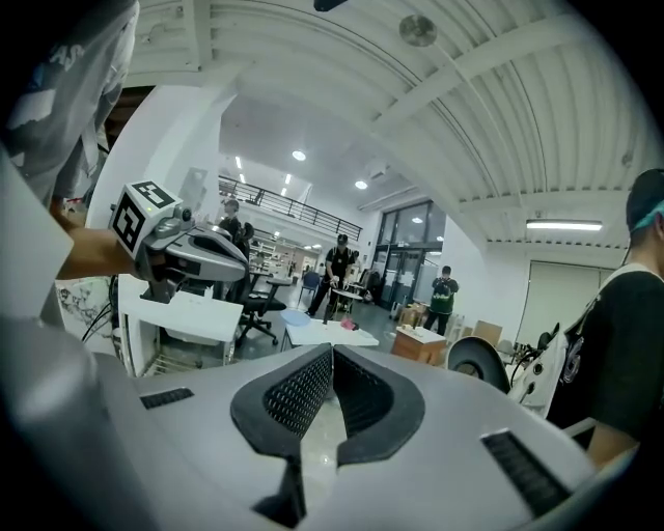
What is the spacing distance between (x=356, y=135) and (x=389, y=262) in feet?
18.843

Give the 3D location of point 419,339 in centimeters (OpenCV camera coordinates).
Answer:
(99.1, 79.9, 155.4)

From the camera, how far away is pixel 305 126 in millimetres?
3948

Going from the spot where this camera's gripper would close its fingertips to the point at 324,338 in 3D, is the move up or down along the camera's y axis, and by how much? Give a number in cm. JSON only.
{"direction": "down", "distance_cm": 46.8}

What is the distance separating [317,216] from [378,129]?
6324 mm

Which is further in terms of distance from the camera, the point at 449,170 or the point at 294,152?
the point at 294,152

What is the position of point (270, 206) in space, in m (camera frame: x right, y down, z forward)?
(-2.827, -2.852, 6.617)

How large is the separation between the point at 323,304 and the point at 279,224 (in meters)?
4.237

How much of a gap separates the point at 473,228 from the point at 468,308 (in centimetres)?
203.6

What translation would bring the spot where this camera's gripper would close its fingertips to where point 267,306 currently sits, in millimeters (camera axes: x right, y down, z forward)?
(-631, 314, 1349)

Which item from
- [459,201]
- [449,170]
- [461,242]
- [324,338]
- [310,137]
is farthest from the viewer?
[310,137]

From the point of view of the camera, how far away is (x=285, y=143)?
4829 millimetres

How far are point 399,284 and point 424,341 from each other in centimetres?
456.4

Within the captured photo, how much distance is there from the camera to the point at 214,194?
321.0 centimetres

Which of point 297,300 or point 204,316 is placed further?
point 297,300

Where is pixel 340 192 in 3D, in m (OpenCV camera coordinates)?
(0.448, -3.956, 7.572)

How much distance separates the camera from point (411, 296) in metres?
5.172

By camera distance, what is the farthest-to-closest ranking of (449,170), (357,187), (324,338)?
(357,187)
(449,170)
(324,338)

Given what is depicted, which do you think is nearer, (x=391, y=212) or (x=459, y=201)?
(x=459, y=201)

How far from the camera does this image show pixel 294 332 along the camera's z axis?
102.1cm

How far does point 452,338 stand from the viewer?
2990mm

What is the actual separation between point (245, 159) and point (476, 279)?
9496 millimetres

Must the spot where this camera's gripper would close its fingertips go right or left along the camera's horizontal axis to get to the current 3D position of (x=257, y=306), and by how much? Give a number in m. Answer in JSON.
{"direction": "left", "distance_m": 0.725}

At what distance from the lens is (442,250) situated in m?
4.130

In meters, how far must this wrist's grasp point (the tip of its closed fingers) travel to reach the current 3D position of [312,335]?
1.090

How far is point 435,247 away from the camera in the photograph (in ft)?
15.452

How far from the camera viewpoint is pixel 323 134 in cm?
424.6
